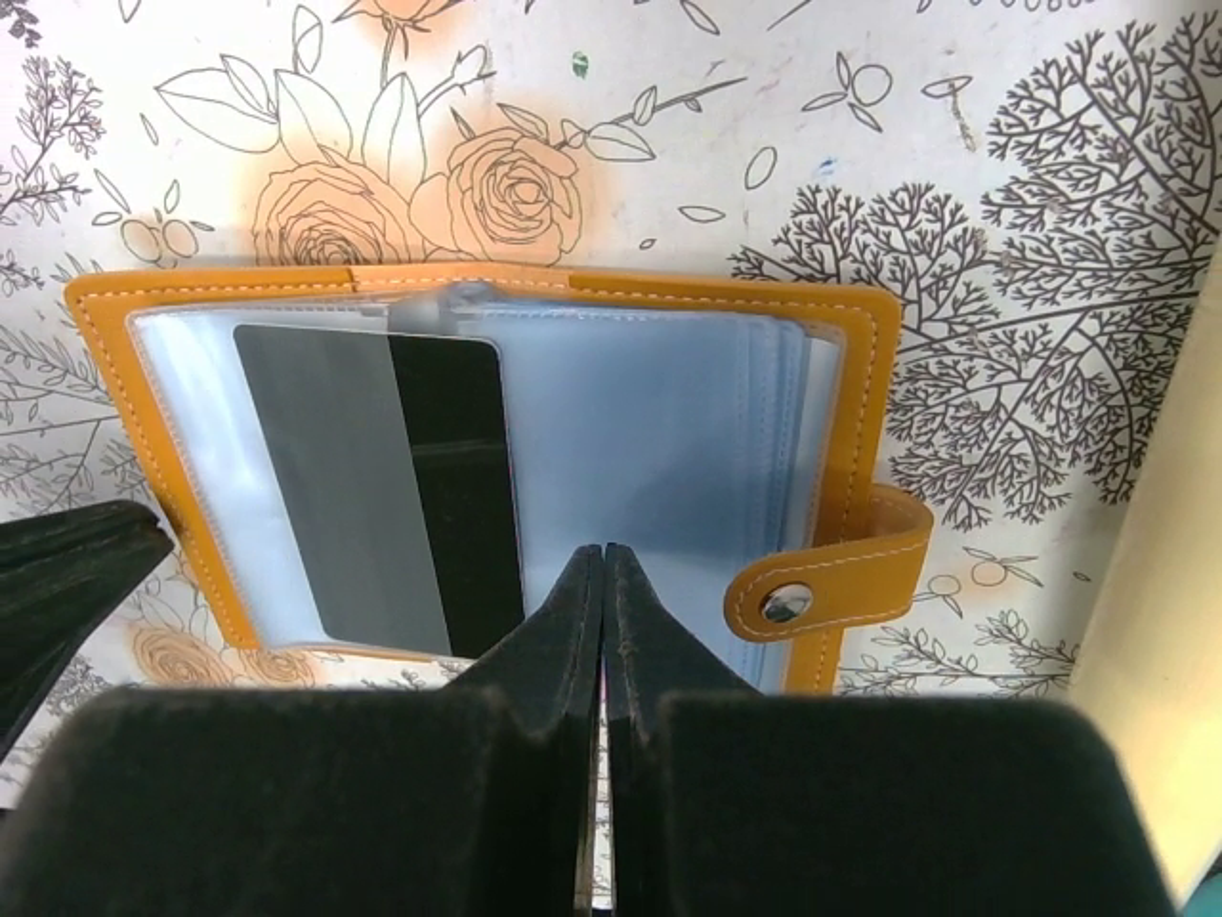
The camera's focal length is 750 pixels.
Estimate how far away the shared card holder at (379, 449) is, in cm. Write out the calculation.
Real span ≈ 16.3 cm
Edge pixels: (134, 443), (907, 495)
Span in the image = √((907 - 134)² + (495 - 443)²) = 775 px
Depth = focal length · real span / span in the image = 750 · 16.3 / 775 = 15.8 cm
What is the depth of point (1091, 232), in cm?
11.6
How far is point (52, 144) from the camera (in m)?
0.154
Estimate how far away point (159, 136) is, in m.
0.147
